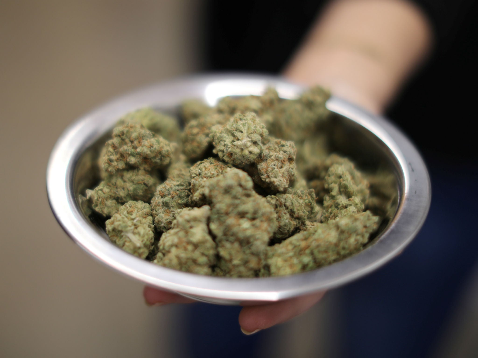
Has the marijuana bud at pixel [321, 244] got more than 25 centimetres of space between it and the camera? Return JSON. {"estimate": false}
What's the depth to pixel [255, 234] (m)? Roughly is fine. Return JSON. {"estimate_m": 0.19}
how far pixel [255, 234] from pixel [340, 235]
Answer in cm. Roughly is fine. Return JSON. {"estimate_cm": 3}
